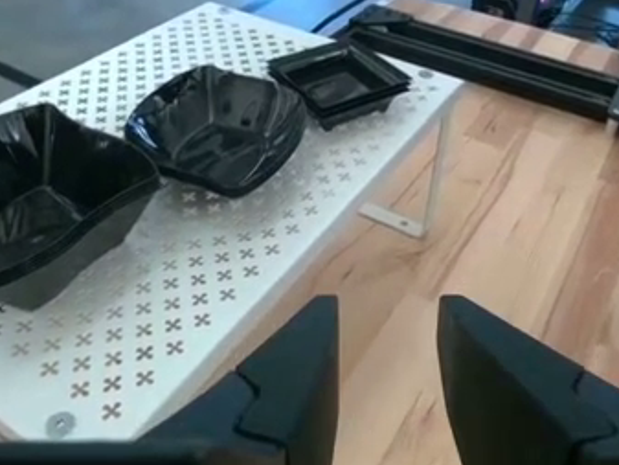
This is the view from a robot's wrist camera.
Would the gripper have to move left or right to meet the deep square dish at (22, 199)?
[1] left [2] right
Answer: 1
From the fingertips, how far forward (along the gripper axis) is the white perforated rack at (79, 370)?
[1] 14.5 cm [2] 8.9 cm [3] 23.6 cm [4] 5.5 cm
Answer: 2
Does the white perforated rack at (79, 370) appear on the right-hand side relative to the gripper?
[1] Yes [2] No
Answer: 2
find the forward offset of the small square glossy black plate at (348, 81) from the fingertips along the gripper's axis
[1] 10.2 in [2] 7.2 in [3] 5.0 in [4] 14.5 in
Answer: 1
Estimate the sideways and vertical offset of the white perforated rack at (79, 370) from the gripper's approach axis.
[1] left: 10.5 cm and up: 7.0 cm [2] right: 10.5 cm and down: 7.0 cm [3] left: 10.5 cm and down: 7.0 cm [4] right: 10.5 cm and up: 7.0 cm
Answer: 3
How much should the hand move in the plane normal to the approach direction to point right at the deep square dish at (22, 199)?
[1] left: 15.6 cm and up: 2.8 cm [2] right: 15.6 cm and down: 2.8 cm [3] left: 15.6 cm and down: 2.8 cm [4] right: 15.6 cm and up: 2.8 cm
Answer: 3
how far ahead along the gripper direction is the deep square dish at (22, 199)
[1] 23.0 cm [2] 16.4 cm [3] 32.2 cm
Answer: 2
